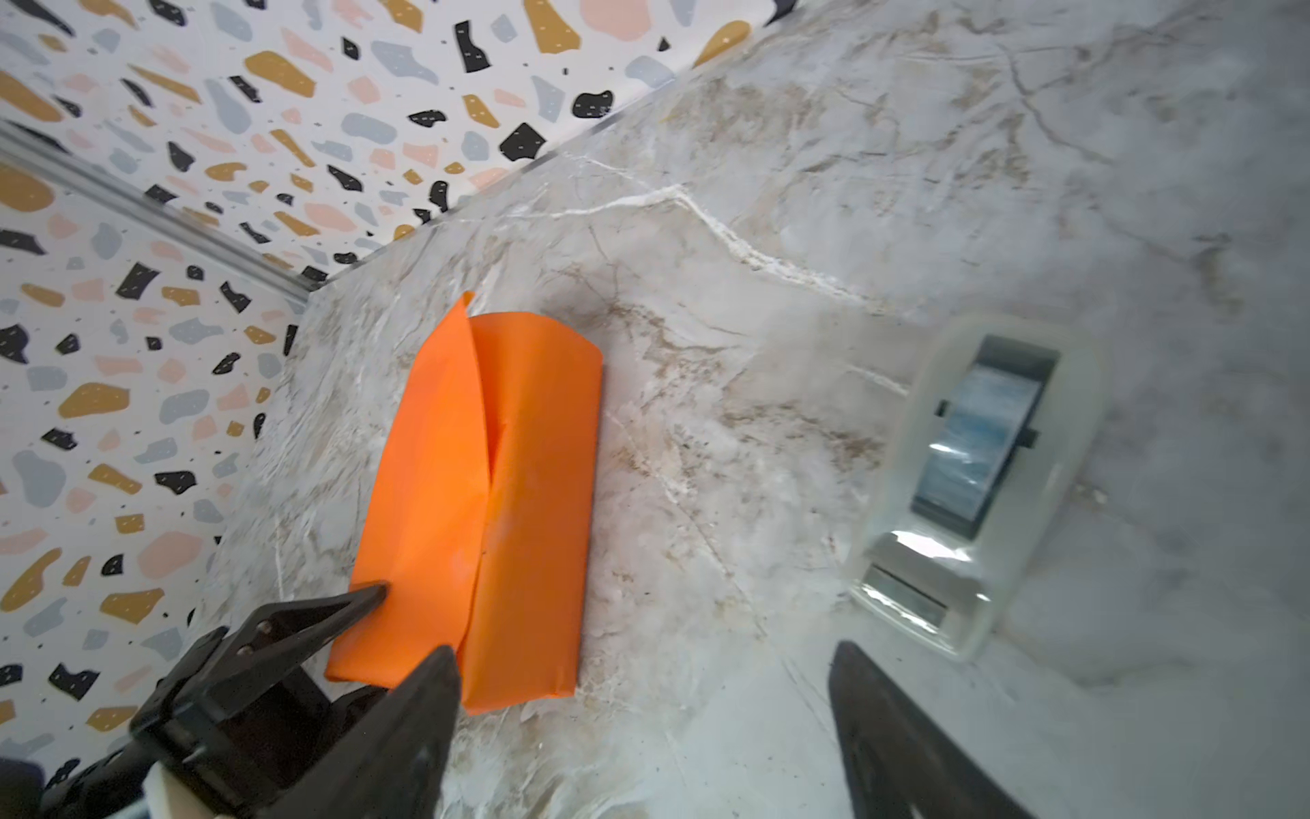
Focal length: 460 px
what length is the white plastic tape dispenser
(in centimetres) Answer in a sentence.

That's around 11.0 cm.

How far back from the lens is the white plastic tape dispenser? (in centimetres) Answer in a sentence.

I'd say 14.8 cm.

